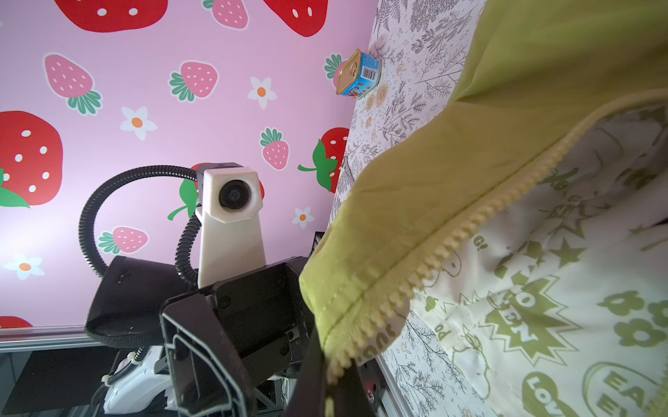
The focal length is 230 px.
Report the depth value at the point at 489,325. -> The depth of the point at 489,325 is 16 centimeters.
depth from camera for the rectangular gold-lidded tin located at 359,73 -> Looking through the camera, the rectangular gold-lidded tin located at 359,73 is about 44 centimeters away.
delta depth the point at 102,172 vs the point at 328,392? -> The depth gap between the point at 328,392 and the farther point at 102,172 is 43 centimeters.
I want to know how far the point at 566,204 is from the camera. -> The range from the camera to the point at 566,204 is 14 centimeters.
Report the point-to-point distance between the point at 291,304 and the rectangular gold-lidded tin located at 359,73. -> The point at 291,304 and the rectangular gold-lidded tin located at 359,73 sit about 41 centimeters from each other.
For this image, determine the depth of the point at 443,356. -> From the viewpoint of this photo, the point at 443,356 is 25 centimeters away.
